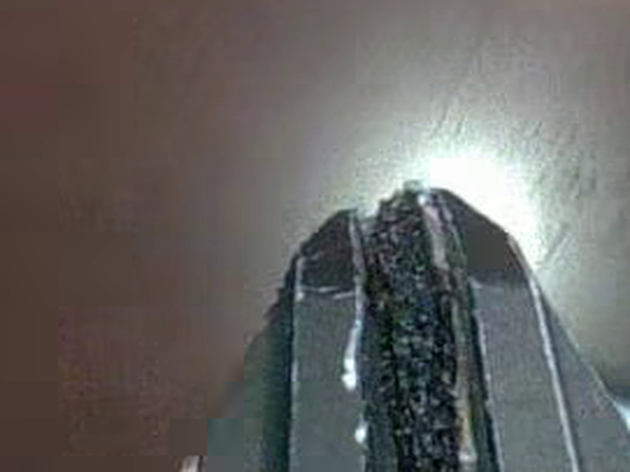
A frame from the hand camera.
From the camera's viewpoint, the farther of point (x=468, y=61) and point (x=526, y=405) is point (x=468, y=61).
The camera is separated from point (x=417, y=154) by 231 millimeters.
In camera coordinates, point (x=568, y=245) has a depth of 217 millimeters.
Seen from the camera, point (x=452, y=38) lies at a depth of 249 millimeters.
